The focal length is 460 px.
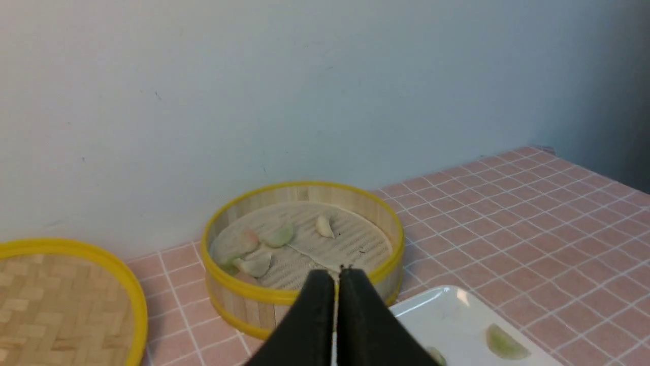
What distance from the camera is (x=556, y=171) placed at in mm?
884

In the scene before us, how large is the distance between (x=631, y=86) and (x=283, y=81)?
0.915 m

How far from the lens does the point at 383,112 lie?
30.14 inches

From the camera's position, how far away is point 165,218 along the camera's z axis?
65.3 centimetres

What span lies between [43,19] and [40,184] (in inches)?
7.55

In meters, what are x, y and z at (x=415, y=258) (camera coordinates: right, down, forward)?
(0.126, 0.099, 0.649)

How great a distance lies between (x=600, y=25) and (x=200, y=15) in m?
0.825

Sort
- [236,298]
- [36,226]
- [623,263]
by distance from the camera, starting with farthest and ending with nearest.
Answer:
[623,263], [36,226], [236,298]

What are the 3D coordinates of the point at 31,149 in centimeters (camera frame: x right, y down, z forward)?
(-34.0, -4.5, 53.0)

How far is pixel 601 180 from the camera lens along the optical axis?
2.798 ft

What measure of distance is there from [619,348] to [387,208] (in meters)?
0.313

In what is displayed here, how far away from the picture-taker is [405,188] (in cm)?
83.0

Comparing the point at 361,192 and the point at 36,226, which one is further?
the point at 361,192

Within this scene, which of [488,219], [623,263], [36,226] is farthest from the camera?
[488,219]

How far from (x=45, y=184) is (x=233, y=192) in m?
0.240

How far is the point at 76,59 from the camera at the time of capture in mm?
514

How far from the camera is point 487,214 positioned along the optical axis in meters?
0.753

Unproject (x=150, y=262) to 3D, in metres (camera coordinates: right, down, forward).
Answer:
(-0.247, 0.103, 0.645)

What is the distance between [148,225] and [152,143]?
0.122 m

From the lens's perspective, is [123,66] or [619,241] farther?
[619,241]

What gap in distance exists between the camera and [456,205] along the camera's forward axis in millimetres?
777

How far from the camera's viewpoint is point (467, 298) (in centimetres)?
54.5

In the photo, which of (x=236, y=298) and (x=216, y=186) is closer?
(x=236, y=298)
